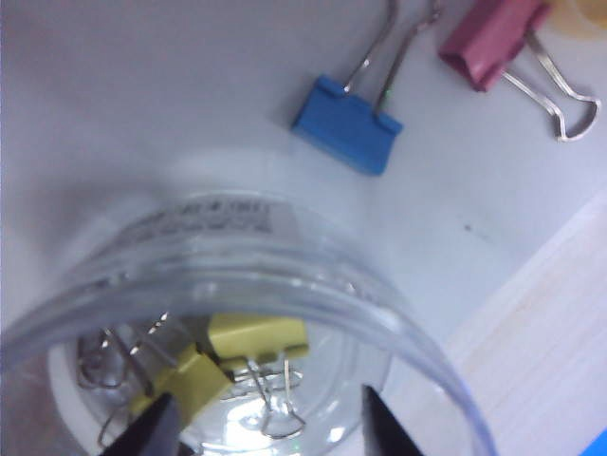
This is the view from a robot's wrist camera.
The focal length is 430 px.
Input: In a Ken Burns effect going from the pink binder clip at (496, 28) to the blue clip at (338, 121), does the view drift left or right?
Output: left
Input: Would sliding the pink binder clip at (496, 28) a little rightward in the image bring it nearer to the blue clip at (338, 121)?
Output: no
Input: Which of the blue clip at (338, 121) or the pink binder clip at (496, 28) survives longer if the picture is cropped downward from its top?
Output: the blue clip
